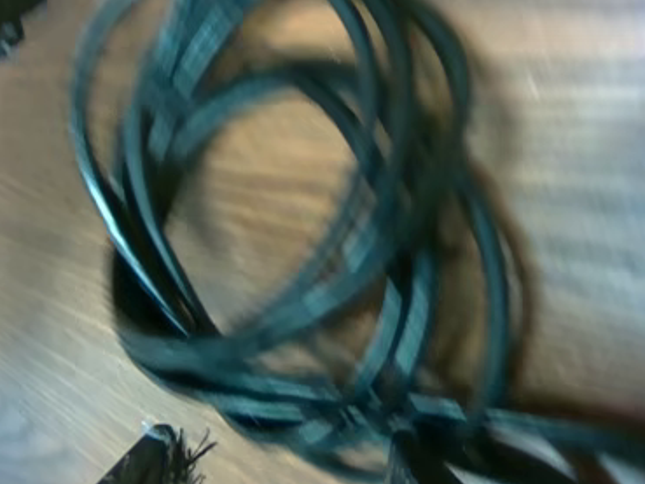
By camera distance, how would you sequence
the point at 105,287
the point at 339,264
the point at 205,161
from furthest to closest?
the point at 105,287 > the point at 205,161 > the point at 339,264

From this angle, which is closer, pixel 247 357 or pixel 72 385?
pixel 247 357

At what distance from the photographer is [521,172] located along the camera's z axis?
0.342 ft

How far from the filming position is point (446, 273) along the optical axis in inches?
4.53

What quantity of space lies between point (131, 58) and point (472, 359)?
0.444ft

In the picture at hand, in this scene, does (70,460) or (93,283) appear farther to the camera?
(70,460)

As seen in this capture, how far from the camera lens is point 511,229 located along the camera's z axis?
106 mm

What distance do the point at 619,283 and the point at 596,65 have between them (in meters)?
0.036

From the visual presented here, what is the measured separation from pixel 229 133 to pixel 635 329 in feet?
0.340

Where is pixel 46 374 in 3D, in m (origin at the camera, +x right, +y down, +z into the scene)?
(-0.118, 0.057, 0.235)

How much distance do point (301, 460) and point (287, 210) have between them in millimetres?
64

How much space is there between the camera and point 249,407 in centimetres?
14.2

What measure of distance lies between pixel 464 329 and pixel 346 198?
1.48 inches

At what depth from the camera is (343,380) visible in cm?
13.0

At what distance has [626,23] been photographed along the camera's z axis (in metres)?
0.092

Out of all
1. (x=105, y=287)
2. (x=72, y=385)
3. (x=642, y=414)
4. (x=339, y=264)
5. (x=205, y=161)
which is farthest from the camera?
(x=72, y=385)

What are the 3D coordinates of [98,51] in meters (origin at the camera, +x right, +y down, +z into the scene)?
(-0.075, -0.064, 0.186)

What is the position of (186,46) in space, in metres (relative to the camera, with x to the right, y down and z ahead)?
(-0.036, -0.051, 0.147)

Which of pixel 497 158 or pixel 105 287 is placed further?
pixel 105 287

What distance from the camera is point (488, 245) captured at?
10.8 centimetres

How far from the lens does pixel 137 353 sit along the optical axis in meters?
0.164

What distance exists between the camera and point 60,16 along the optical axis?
20.1cm
